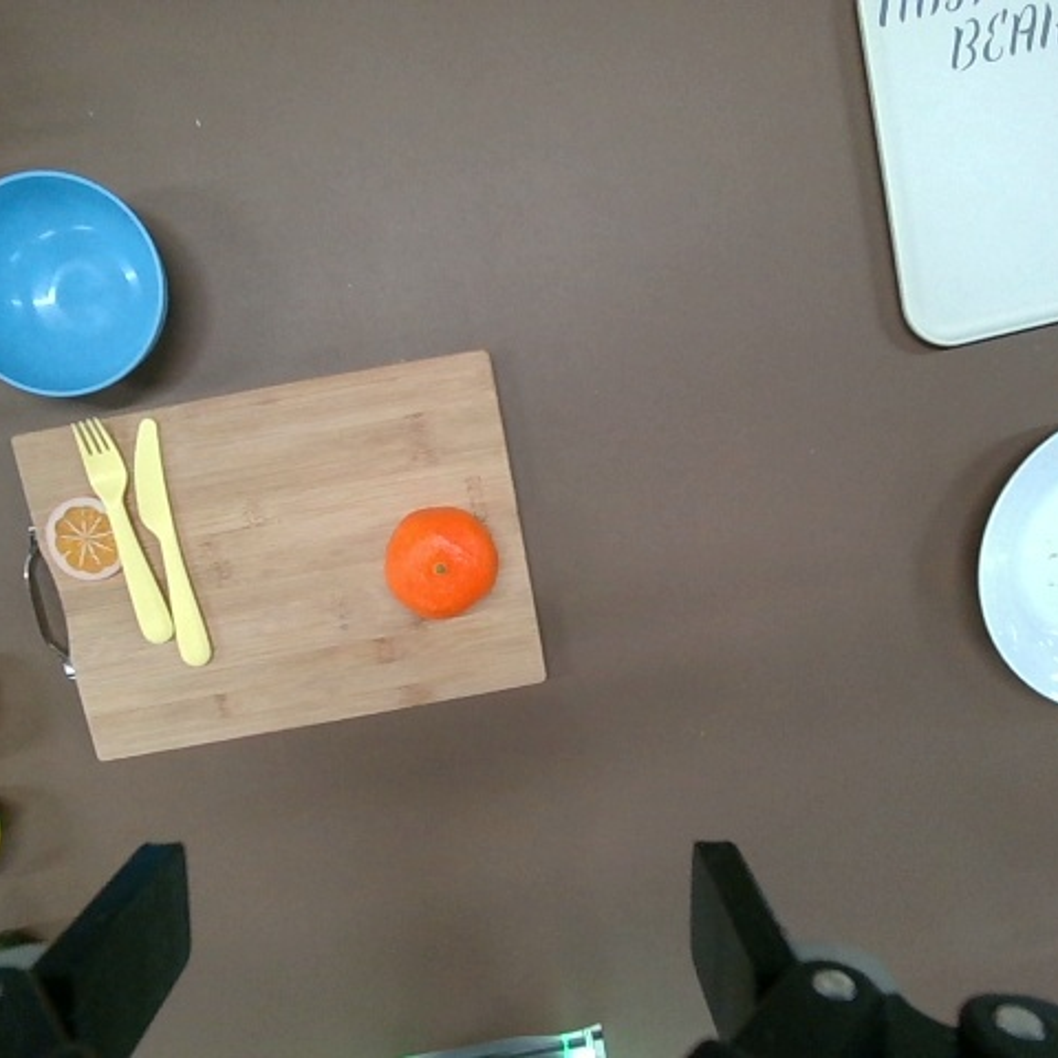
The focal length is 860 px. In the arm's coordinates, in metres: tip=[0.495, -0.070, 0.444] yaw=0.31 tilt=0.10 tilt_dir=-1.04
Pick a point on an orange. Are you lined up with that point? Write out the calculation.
Orange: at (441, 556)
Going straight down, the gripper lands at: (466, 520)
Gap right in the image ≈ -0.016 m
Gap up in the image ≈ -0.019 m
Image right, in the arm's axes = (cos(yaw), sin(yaw)) = (cos(0.31), sin(0.31)) = (0.952, 0.305)
Image up, in the arm's axes = (-sin(yaw), cos(yaw)) = (-0.305, 0.952)
Move = gap right * image right + gap up * image up = -0.016 * (0.952, 0.305) + (-0.019) * (-0.305, 0.952) = (-0.009, -0.023) m
Target = tip + move = (0.495, -0.070) + (-0.009, -0.023) = (0.486, -0.093) m
Distance to move = sqrt((-0.009)^2 + (-0.023)^2) = 0.025 m
Lined up (within 0.02 m)? 0.025 >= 0.02, so no
